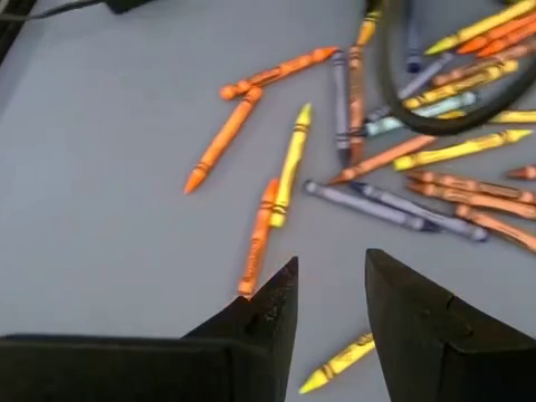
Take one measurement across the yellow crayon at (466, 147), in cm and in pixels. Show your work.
Real size ≈ 9.4 cm
Edge pixels: (394, 166), (531, 131)
Apparent size = √((531 - 394)² + (166 - 131)²) = 141 px
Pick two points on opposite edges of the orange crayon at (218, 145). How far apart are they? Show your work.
Real size ≈ 9.3 cm
Edge pixels: (185, 193), (259, 88)
Apparent size = √((259 - 185)² + (193 - 88)²) = 128 px
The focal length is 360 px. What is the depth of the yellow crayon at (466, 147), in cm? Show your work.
Distance = focal length × real size / apparent size = 360 × 9.4 / 141 = 24.0 cm
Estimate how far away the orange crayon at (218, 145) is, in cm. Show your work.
Distance = focal length × real size / apparent size = 360 × 9.3 / 128 = 26.2 cm
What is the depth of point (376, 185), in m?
0.244
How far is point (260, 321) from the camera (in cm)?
6.2
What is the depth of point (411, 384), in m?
0.073
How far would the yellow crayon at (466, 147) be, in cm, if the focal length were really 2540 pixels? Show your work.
Distance = focal length × real size / apparent size = 2540 × 9.4 / 141 = 169.3 cm
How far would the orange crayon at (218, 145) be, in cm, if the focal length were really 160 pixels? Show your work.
Distance = focal length × real size / apparent size = 160 × 9.3 / 128 = 11.6 cm
